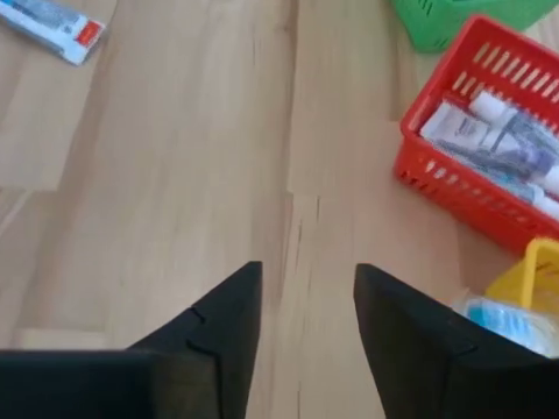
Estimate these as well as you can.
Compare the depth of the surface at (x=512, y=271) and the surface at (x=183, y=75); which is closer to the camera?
The surface at (x=512, y=271)
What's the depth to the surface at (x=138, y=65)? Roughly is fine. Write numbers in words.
Two hundred sixty-five millimetres
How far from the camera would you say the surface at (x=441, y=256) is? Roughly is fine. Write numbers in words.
Two hundred thirty-four millimetres
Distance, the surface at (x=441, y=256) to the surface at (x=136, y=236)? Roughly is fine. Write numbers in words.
One hundred eighty-five millimetres
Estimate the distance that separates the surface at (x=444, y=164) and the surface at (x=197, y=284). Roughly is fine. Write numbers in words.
One hundred fifty millimetres
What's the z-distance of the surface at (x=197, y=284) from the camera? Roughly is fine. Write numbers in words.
Two hundred fourteen millimetres
